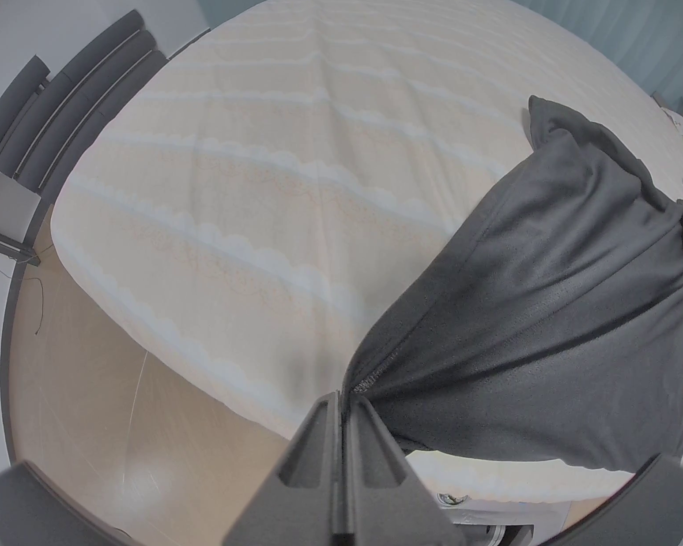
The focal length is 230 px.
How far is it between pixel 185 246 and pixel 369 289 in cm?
13.5

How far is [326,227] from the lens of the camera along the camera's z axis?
0.145 m

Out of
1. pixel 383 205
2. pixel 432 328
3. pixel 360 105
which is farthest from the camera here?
pixel 360 105

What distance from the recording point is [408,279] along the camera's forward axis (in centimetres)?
13.5

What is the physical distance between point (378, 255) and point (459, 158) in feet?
0.344

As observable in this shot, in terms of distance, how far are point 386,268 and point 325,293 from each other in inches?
1.56

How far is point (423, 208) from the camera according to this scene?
5.72 inches

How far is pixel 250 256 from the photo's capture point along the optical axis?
0.470ft

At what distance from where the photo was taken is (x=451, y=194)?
0.484 feet

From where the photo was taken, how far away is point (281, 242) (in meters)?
0.144

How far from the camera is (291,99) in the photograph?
7.07 inches

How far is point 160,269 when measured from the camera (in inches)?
5.72

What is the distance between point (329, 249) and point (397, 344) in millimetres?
69

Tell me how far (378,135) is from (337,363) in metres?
0.166

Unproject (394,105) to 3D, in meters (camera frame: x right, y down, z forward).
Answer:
(0.046, -0.147, 0.172)

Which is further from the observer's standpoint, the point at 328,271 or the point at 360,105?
the point at 360,105

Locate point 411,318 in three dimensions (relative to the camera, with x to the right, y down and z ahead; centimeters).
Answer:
(3.8, 2.4, 12.0)

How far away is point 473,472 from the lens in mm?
103

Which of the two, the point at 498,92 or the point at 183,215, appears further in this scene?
the point at 498,92

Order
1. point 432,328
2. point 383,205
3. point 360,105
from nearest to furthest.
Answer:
point 432,328
point 383,205
point 360,105

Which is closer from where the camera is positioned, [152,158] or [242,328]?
[242,328]

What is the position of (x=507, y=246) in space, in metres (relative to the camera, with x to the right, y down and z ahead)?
(0.107, -0.018, 0.128)

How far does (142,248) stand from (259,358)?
13.7 cm
